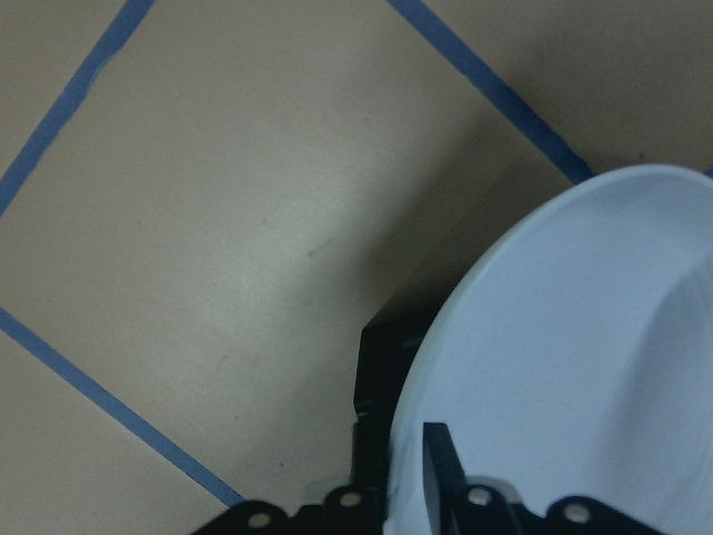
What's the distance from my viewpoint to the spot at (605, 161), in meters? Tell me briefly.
The z-distance from the camera to the spot at (605, 161) is 0.228 meters.
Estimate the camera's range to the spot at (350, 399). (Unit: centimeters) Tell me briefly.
The spot at (350, 399) lies at roughly 25.8 centimeters from the camera.
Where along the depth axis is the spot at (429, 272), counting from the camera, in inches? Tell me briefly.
The spot at (429, 272) is at a depth of 9.5 inches.
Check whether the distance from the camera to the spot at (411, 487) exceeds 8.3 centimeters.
Yes
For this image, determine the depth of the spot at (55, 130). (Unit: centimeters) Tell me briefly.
Measured from the camera, the spot at (55, 130) is 23.5 centimeters away.
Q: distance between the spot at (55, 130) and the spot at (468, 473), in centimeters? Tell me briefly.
The distance from the spot at (55, 130) to the spot at (468, 473) is 23.0 centimeters.
